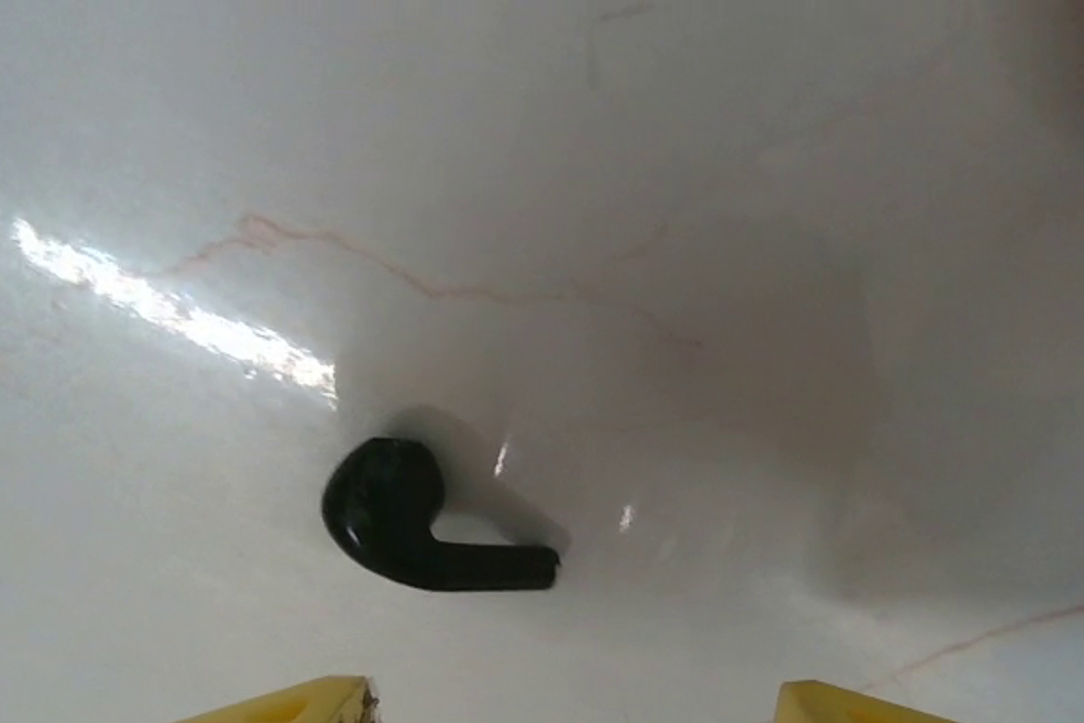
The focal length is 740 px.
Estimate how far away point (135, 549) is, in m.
0.110
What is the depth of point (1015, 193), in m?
0.078
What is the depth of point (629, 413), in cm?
9.4
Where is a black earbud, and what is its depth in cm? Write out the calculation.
Position in the image: (386, 495)
Edges: (341, 463), (498, 590)
Size in the image = √((498 − 341)² + (590 − 463)²) = 202 px
Real size ≈ 2.6 cm
Distance from the camera = focal length × real size ÷ size in the image = 740 × 2.6 ÷ 202 = 9.5 cm
